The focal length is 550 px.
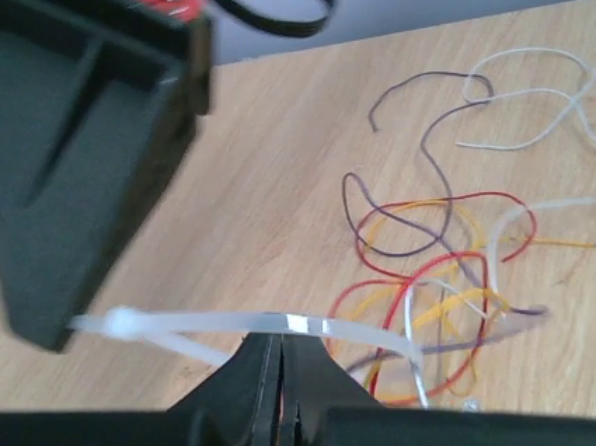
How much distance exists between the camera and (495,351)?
0.980ft

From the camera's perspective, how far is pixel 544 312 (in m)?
0.31

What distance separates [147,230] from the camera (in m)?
0.51

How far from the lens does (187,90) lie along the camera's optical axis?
0.15 m

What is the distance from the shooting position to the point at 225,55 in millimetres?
798

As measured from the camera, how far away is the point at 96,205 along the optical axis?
0.14 m

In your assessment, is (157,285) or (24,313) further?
(157,285)

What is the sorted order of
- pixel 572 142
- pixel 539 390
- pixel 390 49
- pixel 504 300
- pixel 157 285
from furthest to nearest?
pixel 390 49 > pixel 157 285 > pixel 572 142 > pixel 504 300 > pixel 539 390

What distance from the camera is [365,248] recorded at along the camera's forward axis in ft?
1.29

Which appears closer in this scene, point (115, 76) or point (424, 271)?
point (115, 76)

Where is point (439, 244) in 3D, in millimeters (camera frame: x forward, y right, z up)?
(372, 95, -15)

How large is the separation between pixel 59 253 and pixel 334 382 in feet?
0.27

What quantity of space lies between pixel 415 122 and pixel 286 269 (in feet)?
0.60

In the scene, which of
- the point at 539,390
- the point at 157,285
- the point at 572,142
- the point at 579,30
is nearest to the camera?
the point at 539,390

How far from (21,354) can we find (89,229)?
1.199 ft

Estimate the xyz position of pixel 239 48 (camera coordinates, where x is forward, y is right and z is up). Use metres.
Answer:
(0.783, -0.083, 0.242)

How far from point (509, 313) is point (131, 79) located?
0.25 m

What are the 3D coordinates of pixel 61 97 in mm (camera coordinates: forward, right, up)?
(148, -64, 33)

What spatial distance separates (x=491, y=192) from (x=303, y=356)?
1.052ft

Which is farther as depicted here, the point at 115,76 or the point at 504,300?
the point at 504,300

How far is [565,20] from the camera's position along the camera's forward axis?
523 mm

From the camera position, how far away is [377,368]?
0.32 metres

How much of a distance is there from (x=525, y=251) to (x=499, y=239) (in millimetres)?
19
